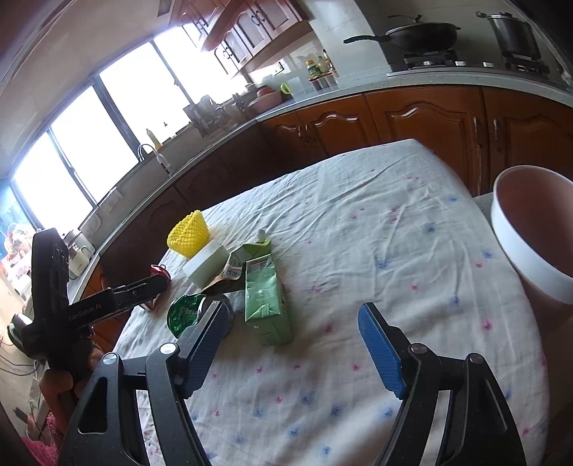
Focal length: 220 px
Prompt: Distance from camera to the sink tap at (162,161) minus distance to the spot at pixel (294,336): what is it?
Response: 114.7 cm farther.

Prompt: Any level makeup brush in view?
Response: nope

